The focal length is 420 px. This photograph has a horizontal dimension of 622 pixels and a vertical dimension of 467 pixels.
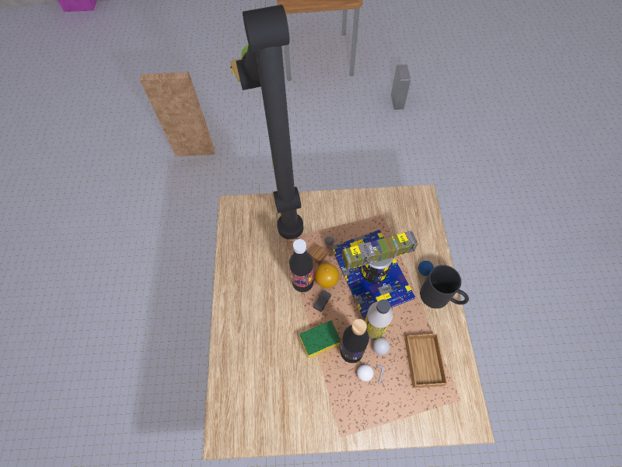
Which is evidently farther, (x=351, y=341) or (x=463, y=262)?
(x=463, y=262)

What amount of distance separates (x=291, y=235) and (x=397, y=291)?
33.6 cm

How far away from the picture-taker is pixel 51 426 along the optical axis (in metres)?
1.62

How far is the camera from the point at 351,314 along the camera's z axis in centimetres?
112.0

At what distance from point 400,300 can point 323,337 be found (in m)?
0.23

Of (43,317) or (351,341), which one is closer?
(351,341)

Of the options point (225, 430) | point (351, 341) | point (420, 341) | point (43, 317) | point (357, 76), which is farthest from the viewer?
point (357, 76)

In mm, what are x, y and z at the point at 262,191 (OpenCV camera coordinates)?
(-249, -217, 2132)

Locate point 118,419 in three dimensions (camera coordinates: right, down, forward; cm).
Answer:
(-75.4, 72.6, 163.0)

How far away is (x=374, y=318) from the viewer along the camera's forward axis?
968 mm

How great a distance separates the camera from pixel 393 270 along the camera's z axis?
1.17 meters

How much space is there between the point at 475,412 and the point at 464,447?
0.70m

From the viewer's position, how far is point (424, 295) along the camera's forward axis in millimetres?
1105

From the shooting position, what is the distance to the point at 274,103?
78.1cm

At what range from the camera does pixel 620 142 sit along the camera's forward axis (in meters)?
2.25

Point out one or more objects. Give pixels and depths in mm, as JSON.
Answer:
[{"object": "tray", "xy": [425, 360], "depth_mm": 1056}, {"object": "ball", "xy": [381, 345], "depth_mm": 1037}, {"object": "mug", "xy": [444, 284], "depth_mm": 1146}, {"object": "block", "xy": [322, 300], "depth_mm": 1123}]

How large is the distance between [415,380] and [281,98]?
715mm

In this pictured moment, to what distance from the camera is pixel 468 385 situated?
103.0cm
